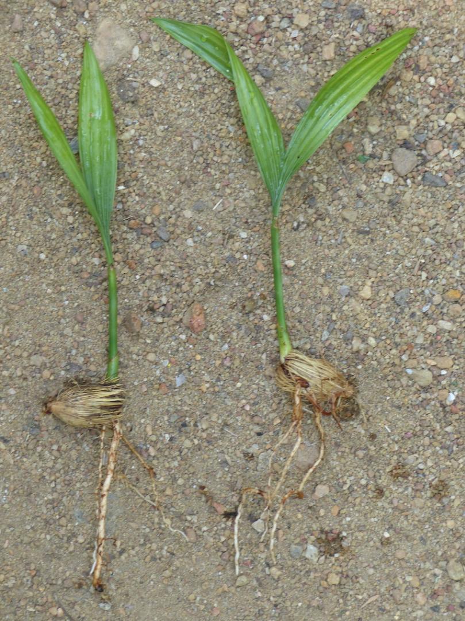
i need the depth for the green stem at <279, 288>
519 mm

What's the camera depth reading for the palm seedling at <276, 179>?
515 mm

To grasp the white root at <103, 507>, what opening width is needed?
4 mm

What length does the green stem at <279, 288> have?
85 mm

